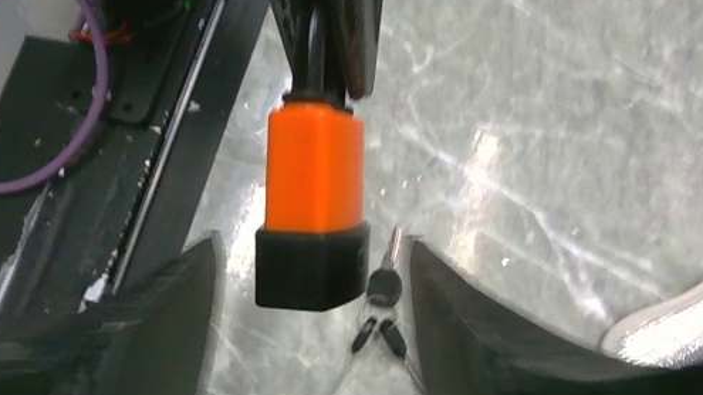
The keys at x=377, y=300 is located 208 millimetres from the end effector's fingertips.
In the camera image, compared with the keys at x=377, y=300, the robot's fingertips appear higher.
